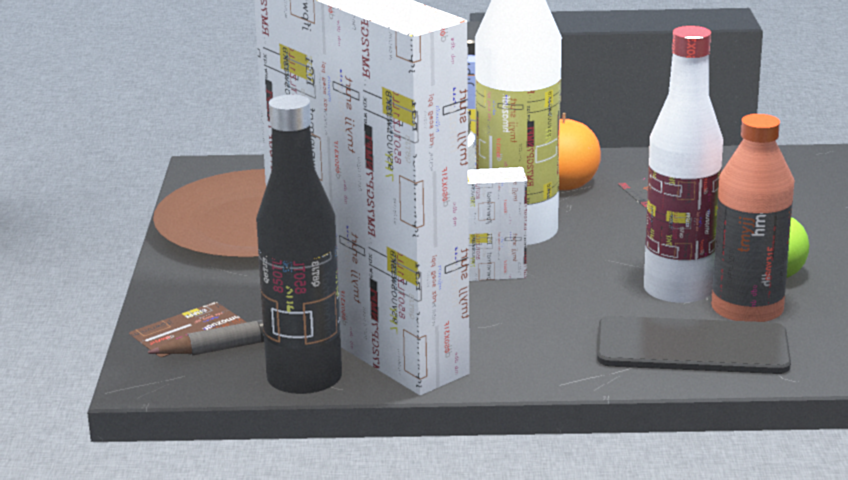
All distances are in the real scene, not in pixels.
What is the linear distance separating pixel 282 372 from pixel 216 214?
0.335 metres

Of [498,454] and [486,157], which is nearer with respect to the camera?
[486,157]

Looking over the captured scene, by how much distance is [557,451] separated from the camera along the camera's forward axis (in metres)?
2.710

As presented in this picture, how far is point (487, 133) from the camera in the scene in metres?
1.534

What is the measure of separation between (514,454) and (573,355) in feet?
4.409

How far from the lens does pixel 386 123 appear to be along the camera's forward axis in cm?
125.9

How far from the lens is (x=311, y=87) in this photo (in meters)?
1.322

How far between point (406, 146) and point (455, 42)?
0.083 m

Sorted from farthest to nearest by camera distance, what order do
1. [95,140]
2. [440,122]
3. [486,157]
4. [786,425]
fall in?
[95,140] > [486,157] > [786,425] > [440,122]

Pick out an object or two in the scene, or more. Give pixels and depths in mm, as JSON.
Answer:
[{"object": "bottle", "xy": [684, 178], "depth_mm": 1412}]

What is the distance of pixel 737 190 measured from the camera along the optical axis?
1.383 meters

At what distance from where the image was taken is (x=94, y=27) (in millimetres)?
4640

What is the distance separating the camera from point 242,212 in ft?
5.359

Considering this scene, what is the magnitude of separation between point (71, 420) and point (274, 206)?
1642 mm

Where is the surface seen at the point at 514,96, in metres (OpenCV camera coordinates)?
(0.079, -0.126, 1.505)

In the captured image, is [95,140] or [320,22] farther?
[95,140]

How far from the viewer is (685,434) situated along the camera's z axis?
9.017 ft

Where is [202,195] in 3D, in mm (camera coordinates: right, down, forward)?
(-213, -43, 1654)
